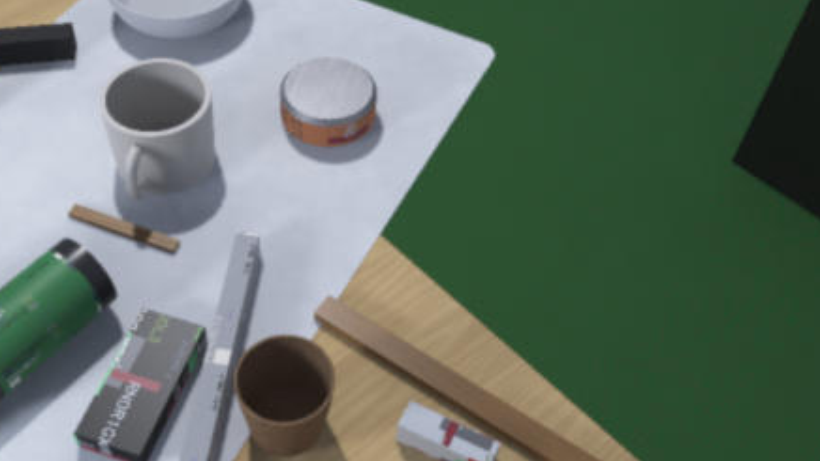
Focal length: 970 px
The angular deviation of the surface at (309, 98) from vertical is 90 deg.
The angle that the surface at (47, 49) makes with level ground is 88 deg.
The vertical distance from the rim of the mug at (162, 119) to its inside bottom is 7.0 centimetres.
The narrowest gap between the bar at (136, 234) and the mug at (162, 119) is 2.0 centimetres.
